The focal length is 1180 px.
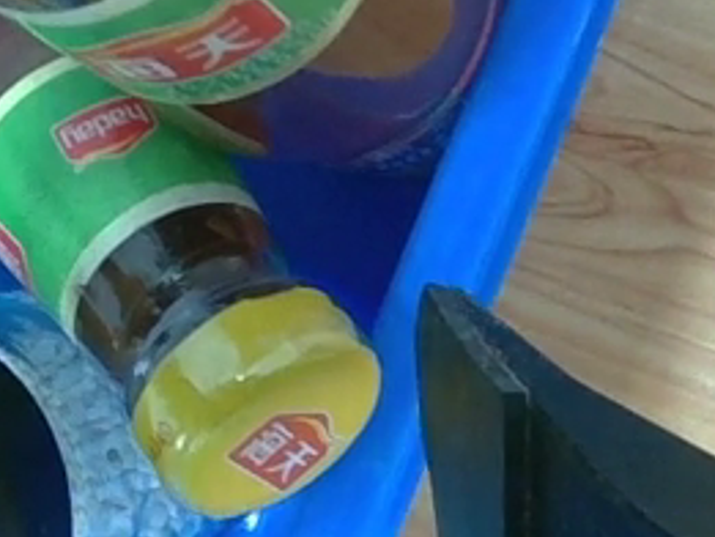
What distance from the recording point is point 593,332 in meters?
0.251

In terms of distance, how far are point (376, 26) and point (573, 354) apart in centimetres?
12.6

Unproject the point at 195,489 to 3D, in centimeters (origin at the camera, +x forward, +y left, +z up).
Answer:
(15.5, 2.1, -2.8)

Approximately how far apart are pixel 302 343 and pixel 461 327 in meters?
0.030

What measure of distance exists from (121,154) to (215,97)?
0.103 feet

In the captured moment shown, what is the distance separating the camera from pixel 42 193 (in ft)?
0.546

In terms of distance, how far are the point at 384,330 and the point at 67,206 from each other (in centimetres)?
5.0

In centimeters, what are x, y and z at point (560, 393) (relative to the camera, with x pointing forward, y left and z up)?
(11.0, -1.8, -1.1)

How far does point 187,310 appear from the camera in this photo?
0.504 feet

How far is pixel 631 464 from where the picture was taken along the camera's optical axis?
0.303 ft

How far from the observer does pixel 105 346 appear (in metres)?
0.162

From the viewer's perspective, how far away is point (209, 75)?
5.15 inches

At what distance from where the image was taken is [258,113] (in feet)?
0.483

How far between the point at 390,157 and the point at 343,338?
3.7 cm

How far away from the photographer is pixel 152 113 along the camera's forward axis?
0.170 metres

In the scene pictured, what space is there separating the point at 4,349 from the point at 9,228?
0.019m

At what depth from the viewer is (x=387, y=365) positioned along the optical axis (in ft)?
0.584

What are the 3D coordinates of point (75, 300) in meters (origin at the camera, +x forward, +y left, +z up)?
(0.164, 0.040, -0.004)
